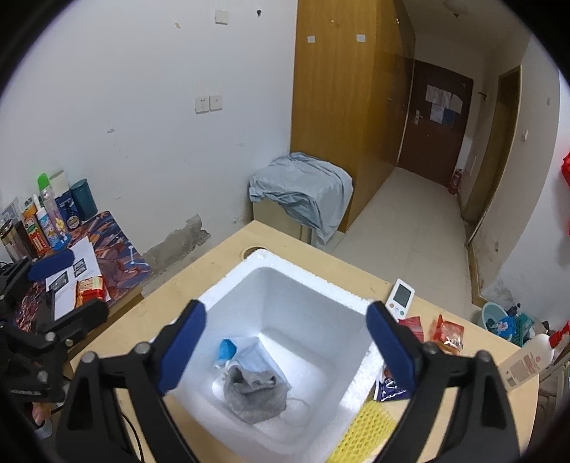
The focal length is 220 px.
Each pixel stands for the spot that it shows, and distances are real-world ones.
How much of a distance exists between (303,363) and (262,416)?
0.343 feet

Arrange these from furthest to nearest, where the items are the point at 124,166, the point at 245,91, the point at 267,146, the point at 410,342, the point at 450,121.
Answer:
1. the point at 450,121
2. the point at 267,146
3. the point at 245,91
4. the point at 124,166
5. the point at 410,342

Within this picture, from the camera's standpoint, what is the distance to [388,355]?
0.076m

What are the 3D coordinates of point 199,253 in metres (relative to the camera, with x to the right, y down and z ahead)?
(-0.553, 0.068, 1.330)

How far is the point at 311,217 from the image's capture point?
1283 millimetres

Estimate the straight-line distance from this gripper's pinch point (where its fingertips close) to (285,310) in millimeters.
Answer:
141

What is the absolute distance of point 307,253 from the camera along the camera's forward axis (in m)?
0.499

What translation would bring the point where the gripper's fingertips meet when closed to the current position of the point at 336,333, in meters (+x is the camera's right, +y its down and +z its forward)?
(0.056, 0.065, 0.096)

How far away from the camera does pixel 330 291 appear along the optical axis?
0.695 feet

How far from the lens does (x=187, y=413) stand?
0.219 meters

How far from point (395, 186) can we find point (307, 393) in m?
3.042

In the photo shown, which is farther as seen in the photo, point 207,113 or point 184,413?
point 207,113

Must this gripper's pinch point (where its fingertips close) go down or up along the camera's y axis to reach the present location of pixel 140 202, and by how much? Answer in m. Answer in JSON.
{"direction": "up", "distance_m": 0.224}

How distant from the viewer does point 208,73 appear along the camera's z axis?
79.9 centimetres

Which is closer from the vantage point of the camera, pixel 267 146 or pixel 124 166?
pixel 124 166

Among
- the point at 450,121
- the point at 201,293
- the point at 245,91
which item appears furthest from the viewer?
the point at 450,121

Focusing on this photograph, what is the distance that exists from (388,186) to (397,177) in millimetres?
519

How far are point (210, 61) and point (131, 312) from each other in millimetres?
1132

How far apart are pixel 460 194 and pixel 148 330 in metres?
3.756

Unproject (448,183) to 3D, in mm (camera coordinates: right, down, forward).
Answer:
(2830, -1019, 2925)

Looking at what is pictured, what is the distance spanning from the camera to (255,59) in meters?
0.955

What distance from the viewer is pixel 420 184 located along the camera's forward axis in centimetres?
287.7

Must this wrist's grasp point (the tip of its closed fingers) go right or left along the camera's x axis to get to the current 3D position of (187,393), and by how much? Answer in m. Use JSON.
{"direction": "left", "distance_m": 0.078}

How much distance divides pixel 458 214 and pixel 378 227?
153.7 centimetres

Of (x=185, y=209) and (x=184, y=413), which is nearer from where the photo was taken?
(x=184, y=413)

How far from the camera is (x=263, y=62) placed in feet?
3.308

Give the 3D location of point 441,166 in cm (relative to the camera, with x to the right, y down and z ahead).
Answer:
(265.9, -129.7, 286.2)
